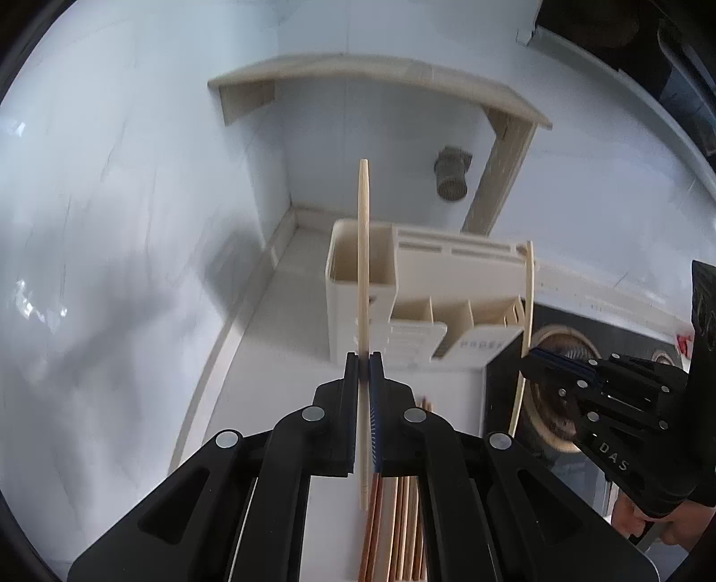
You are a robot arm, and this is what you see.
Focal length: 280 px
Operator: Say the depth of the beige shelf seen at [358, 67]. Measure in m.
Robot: roughly 0.16 m
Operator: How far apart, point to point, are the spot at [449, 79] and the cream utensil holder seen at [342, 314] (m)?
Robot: roughly 0.22 m
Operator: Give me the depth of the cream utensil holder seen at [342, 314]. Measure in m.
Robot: roughly 0.24 m
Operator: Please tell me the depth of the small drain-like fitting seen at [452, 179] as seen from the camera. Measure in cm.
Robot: roughly 29 cm
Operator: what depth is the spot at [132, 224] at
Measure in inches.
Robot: roughly 6 in
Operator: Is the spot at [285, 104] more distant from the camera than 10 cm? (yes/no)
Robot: yes
